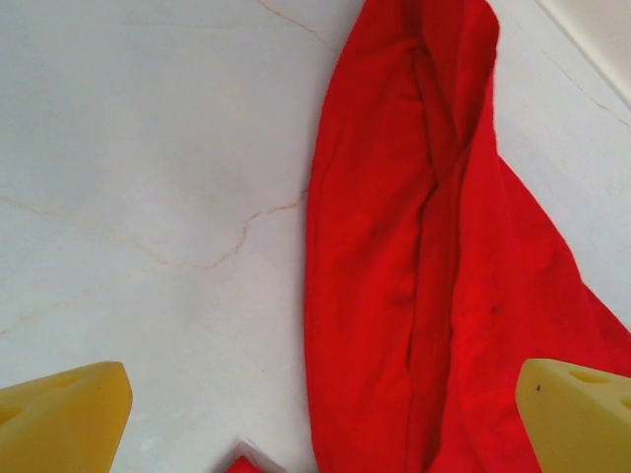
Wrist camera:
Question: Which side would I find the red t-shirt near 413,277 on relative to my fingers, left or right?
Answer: My answer: right.

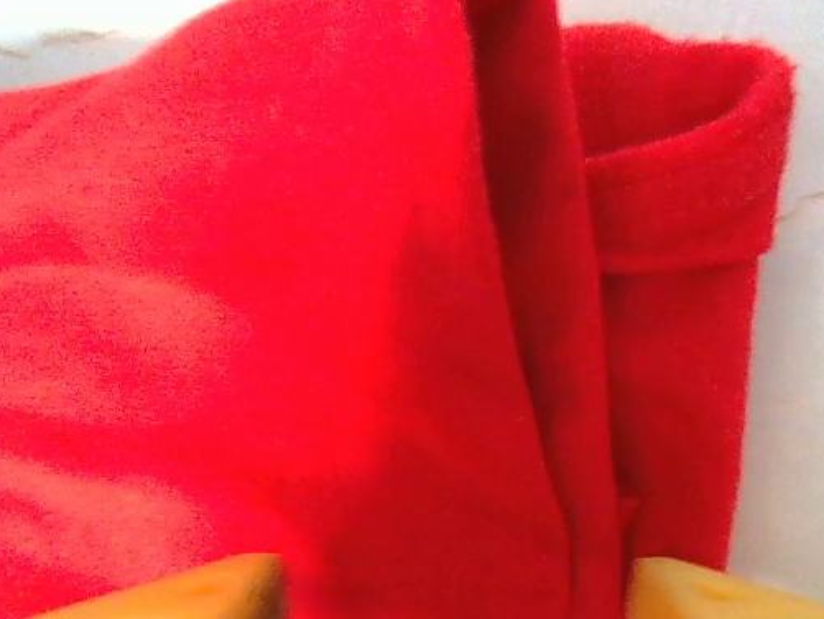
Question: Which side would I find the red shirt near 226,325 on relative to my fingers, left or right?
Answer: My answer: left.

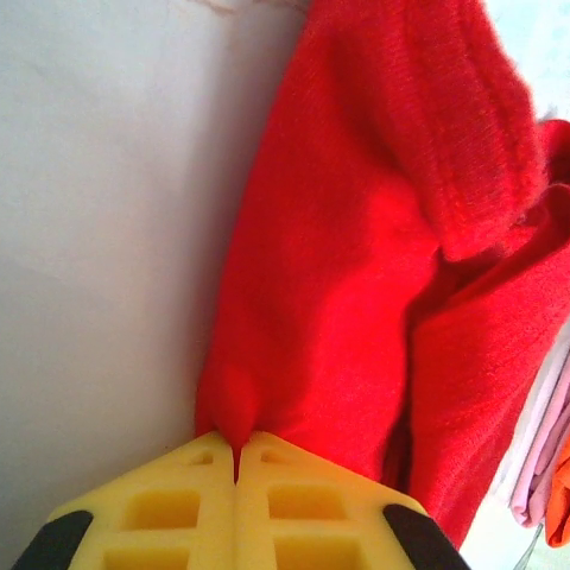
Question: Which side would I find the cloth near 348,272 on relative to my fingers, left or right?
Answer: My answer: right.

